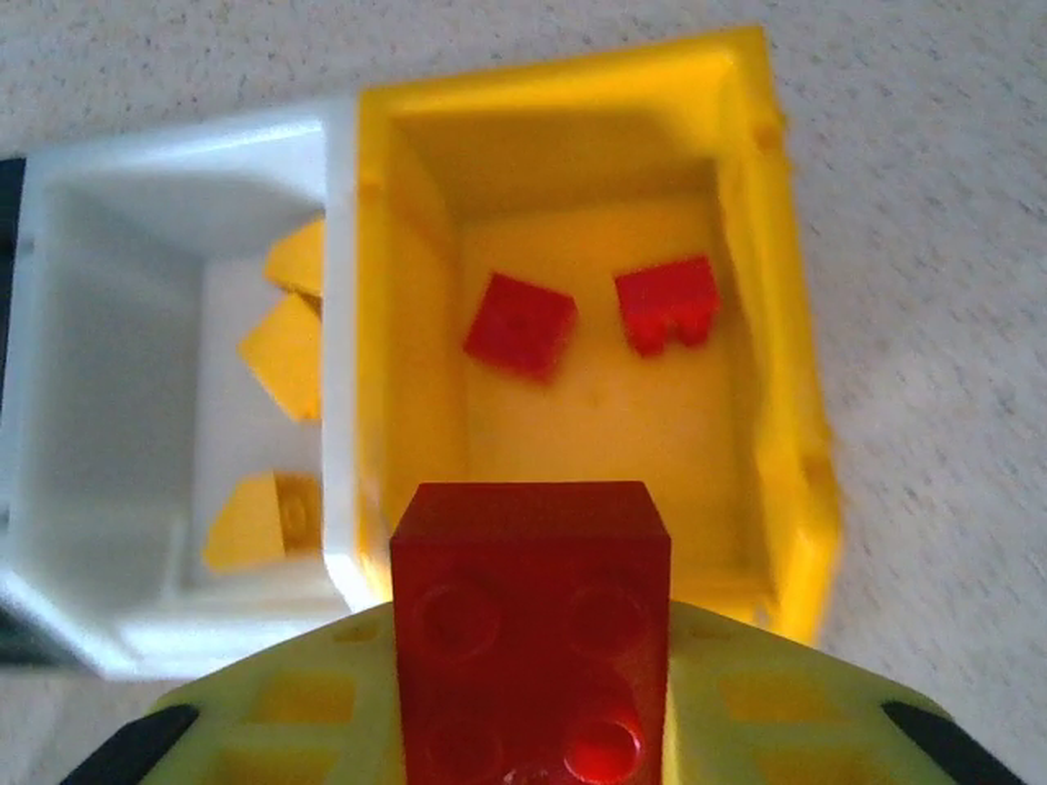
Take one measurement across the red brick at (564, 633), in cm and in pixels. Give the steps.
Physical size: about 3.0 cm
Endpoints: (396, 633), (666, 633)
Size in pixels = 666 - 396 = 270 px
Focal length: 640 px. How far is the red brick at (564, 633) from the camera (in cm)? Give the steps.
Distance = focal length * physical size / size in pixels = 640 * 3.0 / 270 = 7.1 cm
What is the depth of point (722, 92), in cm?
18.6
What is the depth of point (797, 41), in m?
0.25
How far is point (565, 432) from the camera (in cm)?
24.0
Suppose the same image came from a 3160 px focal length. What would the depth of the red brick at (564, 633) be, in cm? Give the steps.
Distance = focal length * physical size / size in pixels = 3160 * 3.0 / 270 = 35.1 cm
